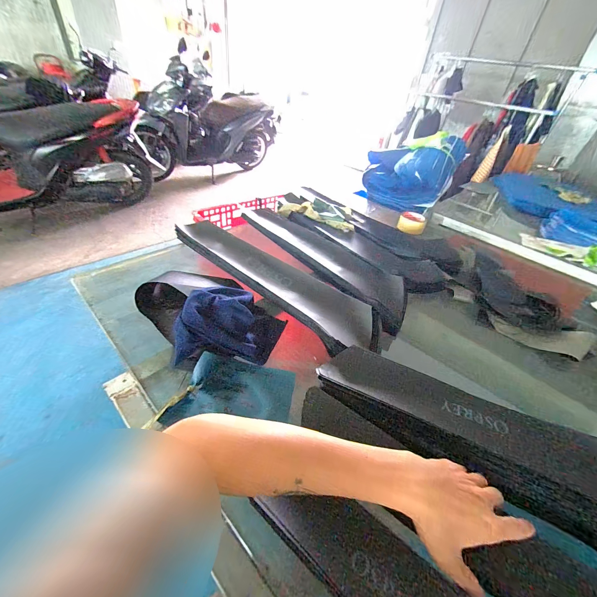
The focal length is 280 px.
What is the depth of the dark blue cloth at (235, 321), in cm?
51.5
